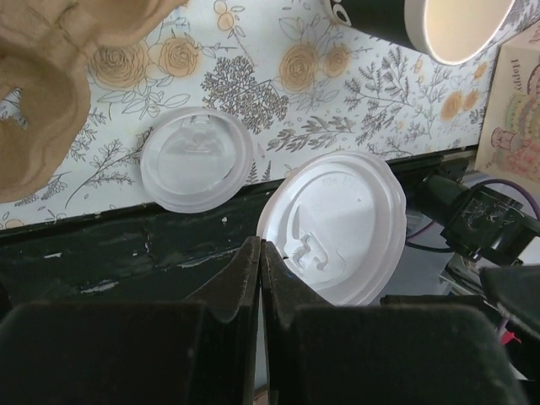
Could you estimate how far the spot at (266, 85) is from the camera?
around 10.9in
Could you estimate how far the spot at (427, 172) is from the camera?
around 18.6in
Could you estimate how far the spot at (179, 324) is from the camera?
around 1.3in
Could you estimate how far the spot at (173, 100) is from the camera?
around 9.7in
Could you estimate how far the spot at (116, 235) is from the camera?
around 11.1in
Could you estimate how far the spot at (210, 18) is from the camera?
around 9.0in
